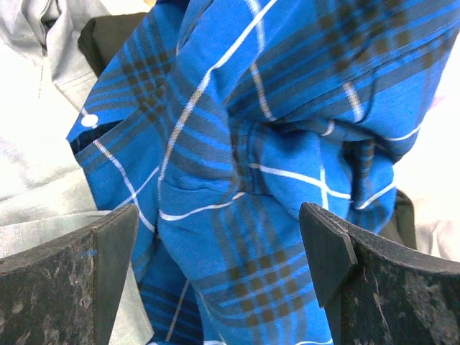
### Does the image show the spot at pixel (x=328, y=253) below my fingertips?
yes

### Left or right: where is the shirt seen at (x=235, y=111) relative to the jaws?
right

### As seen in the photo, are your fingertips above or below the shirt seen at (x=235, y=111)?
below

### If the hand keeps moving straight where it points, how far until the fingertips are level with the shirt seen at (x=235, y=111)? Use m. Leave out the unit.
0.069

